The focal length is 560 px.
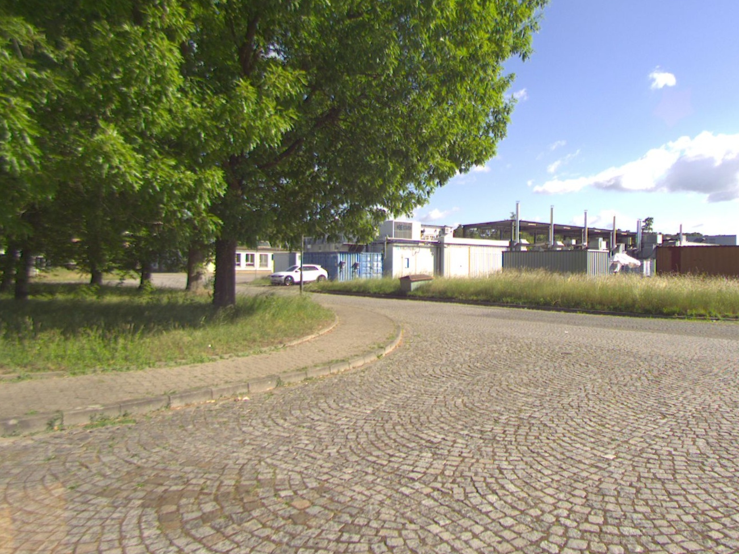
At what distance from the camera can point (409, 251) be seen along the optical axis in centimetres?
5225

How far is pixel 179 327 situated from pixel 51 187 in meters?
4.24

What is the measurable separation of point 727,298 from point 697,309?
1.29 m

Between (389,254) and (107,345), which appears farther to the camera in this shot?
(389,254)

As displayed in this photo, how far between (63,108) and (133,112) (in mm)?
716

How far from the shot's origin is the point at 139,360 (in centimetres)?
791

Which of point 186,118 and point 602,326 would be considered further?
point 602,326

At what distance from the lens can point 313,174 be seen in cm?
1149

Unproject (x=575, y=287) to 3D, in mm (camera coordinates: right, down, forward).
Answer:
(8517, 417, 22615)

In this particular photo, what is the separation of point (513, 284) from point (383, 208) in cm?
1278

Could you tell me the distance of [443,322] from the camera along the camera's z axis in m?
15.8

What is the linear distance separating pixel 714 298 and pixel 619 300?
127 inches

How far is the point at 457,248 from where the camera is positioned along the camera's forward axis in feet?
181

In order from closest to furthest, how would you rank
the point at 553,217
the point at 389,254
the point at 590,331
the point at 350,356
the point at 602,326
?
the point at 350,356, the point at 590,331, the point at 602,326, the point at 389,254, the point at 553,217

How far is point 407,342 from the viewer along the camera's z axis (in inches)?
456

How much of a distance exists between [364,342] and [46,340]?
495 cm

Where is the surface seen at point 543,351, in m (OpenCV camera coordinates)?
(3.20, 1.31, 10.07)

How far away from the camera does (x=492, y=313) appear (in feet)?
60.5

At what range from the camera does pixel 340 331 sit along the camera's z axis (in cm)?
1232

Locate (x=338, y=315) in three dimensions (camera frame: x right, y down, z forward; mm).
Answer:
(-841, 1046, 16017)

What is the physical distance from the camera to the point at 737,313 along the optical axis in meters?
17.7

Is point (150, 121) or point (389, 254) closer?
point (150, 121)

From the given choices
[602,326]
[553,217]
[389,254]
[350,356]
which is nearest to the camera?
[350,356]
